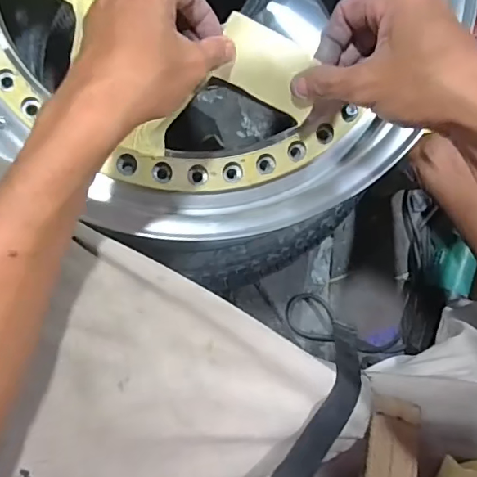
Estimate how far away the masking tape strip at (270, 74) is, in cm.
36.1
